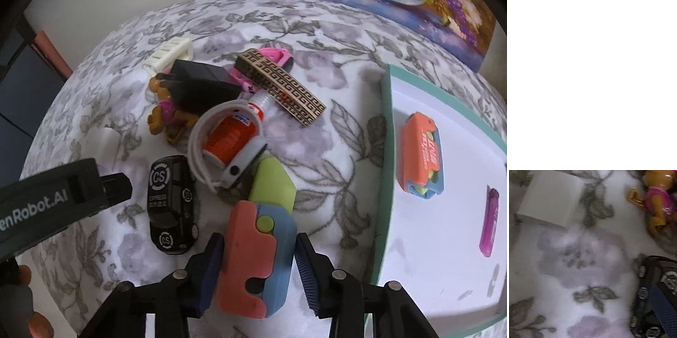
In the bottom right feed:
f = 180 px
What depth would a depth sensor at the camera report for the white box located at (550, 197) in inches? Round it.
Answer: Around 5 inches.
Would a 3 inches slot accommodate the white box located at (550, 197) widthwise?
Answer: yes
